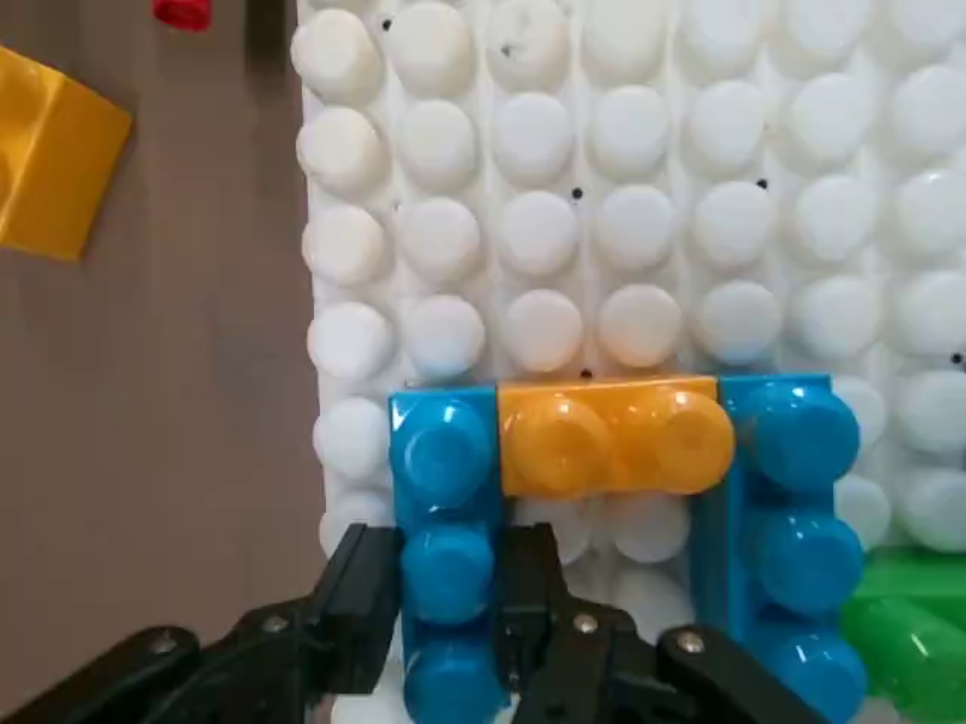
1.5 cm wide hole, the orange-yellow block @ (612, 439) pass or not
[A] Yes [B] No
B
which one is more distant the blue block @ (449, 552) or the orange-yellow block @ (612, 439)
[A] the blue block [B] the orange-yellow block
B
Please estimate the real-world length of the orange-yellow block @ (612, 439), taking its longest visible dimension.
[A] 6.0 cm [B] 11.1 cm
A
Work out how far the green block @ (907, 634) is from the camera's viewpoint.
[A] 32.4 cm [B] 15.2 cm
B
